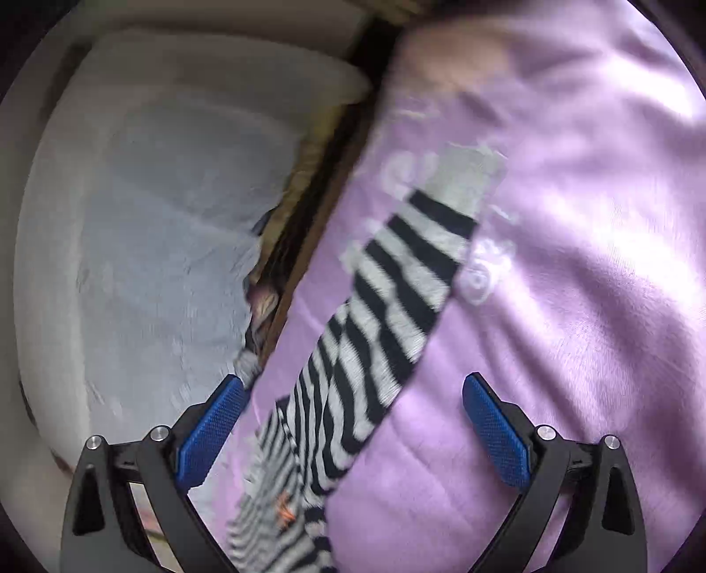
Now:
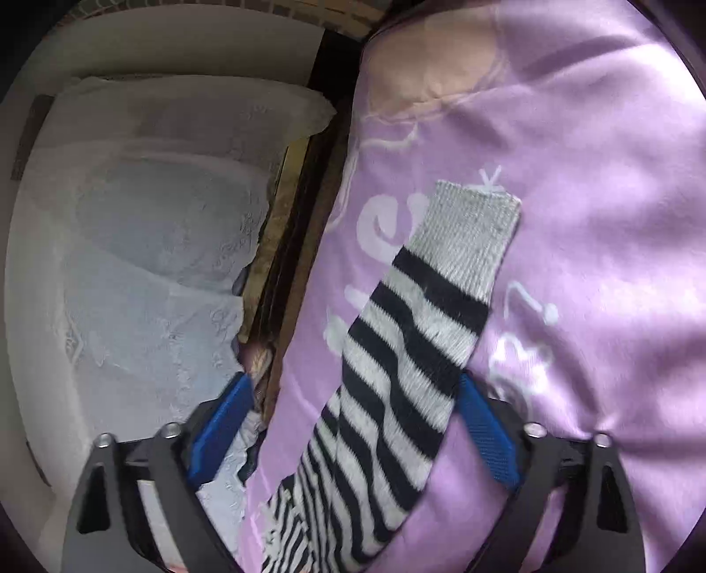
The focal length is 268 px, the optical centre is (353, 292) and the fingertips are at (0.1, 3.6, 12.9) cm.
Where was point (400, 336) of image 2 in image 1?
[406, 247]
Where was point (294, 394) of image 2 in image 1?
[302, 314]
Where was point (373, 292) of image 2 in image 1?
[387, 221]
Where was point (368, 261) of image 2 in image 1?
[386, 198]
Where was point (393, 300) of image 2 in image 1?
[402, 224]
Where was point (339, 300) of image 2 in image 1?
[358, 228]
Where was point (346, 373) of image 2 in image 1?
[356, 283]
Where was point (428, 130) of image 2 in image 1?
[446, 107]
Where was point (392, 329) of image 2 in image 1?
[398, 247]
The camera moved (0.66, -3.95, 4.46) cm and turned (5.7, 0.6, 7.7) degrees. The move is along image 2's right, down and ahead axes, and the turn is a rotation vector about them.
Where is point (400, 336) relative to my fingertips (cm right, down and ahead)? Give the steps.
Same point in image 1: (406, 247)
Lens distortion: small
Without the rotation = (406, 247) rotated by (-5.7, -0.6, -7.7) degrees = (398, 268)
Parallax in y = 268 - 336 = -68 px
Pixels from centre = 268 - 292 = -24 px
Depth = (focal length * move down - pixels from centre * move ahead) / parallax = (268 * (-3.95) - (-24) * 4.46) / (-68) = (-1058.6 - (-107.04)) / (-68) = -951.56 / (-68) = 14.0 cm
Right of the camera = (x - centre x) * depth / focal length = (400 - 353) * 14.0 / 268 = 2.5 cm
Down from the camera = (y - centre y) * depth / focal length = (336 - 292) * 14.0 / 268 = 2.3 cm
From the fingertips = (right, down, depth) - fingertips = (2.5, 2.3, 14.0) - (0.1, 3.6, 12.9) = (2.4, -1.3, 1.1) cm
Between the fingers? maybe
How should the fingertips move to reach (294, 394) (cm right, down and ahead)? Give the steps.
Same point in image 1: (302, 314)
Lens distortion: too large to triangulate
Estimated depth: about 27.5 cm
Right of the camera: about -6.6 cm
Down from the camera: about 11.3 cm
From the fingertips = (right, down, depth) - fingertips = (-6.6, 11.3, 27.5) - (0.1, 3.6, 12.9) = (-6.7, 7.7, 14.6) cm
Between the fingers? no
